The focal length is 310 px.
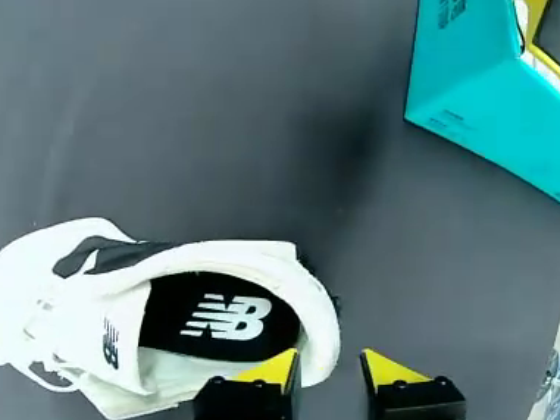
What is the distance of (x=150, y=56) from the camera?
23.7cm

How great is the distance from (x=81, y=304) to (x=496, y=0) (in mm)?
318

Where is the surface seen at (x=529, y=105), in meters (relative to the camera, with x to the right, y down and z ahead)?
(0.170, -0.081, 0.156)

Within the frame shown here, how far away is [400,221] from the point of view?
0.255 m

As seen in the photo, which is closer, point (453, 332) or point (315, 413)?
point (315, 413)

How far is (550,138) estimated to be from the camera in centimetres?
17.9

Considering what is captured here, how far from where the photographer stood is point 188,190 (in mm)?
234

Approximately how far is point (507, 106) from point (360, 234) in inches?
6.25

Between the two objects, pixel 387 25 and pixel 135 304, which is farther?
pixel 387 25

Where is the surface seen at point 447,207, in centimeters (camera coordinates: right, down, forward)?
(15.7, -0.4, 26.2)

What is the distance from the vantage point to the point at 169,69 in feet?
0.784

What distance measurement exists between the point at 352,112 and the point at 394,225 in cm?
10.6

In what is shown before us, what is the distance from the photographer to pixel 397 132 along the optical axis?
26.1cm

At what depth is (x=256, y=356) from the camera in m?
0.184

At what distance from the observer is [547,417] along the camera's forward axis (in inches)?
42.85

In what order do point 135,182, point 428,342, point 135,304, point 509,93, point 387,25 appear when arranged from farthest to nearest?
point 387,25, point 428,342, point 135,182, point 509,93, point 135,304

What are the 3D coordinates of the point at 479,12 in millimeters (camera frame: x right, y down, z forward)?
(140, -156, 162)

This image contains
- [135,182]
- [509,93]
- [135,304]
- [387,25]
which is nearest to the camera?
[135,304]

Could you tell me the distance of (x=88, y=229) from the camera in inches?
8.28

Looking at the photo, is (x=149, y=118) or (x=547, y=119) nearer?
(x=547, y=119)

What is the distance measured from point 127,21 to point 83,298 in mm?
257

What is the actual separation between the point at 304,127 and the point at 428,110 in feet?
0.345

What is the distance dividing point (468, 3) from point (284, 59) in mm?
167
